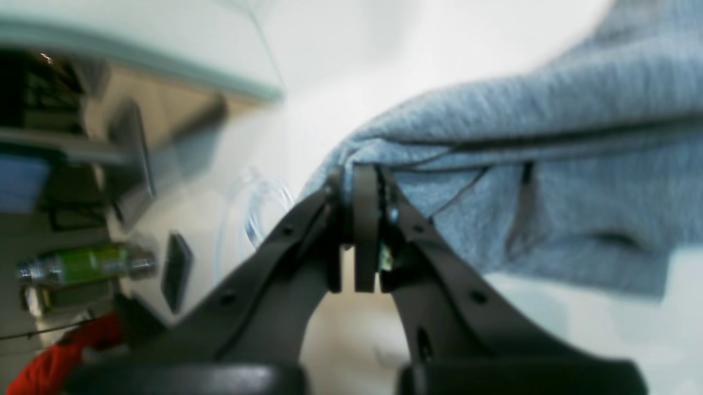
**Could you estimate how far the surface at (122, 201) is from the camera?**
Approx. 69.5 centimetres.

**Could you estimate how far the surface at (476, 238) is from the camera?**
Approx. 18.4 centimetres.

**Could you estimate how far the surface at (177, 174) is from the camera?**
Approx. 52.7 centimetres.

